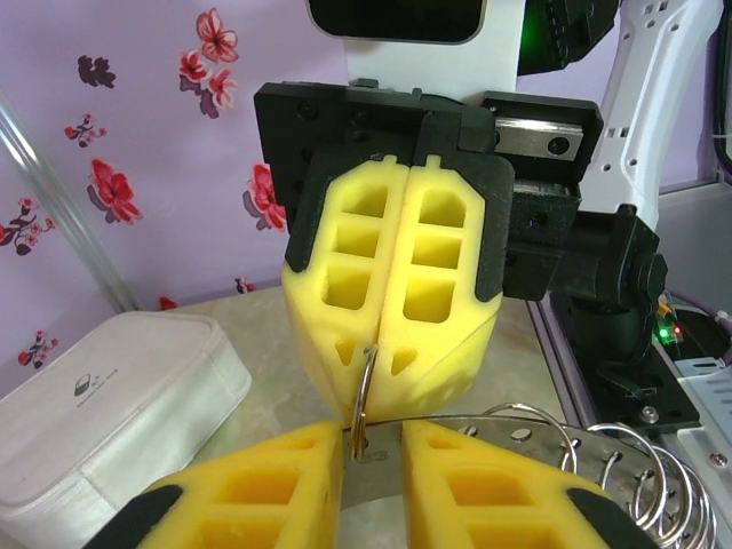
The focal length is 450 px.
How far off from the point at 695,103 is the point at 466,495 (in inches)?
28.04

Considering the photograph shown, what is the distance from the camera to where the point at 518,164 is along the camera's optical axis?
14.2 cm

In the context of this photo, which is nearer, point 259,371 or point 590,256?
point 590,256

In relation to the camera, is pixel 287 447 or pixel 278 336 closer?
pixel 287 447

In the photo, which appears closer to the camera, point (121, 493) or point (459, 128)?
point (459, 128)

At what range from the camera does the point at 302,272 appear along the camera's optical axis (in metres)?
0.104

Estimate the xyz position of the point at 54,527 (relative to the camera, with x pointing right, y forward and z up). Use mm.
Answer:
(-260, 371, -212)

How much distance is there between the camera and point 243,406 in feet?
1.721

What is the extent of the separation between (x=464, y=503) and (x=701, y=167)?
0.746 meters

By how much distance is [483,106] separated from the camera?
13.4 cm

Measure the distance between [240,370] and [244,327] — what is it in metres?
0.150

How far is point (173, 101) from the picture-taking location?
67.5cm

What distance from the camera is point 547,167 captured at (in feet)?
0.464

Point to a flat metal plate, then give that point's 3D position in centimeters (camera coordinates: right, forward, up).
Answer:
(503, 437), at (3.1, 9.9, -3.6)

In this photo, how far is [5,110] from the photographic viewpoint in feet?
2.292

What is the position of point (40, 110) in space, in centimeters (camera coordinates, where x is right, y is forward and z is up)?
(-51.2, 69.9, 25.7)

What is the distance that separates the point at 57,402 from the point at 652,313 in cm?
58.9

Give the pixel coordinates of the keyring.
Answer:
(363, 390)

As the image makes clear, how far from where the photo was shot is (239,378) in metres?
0.531
